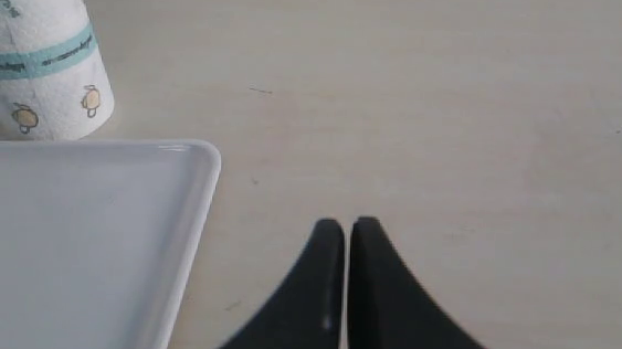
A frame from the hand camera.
[INFO] lateral move to align with the roll seen at 50,35: 205 mm to the left.
[INFO] the roll seen at 50,35 forward separation from the fingertips along the approach axis: 276 mm.
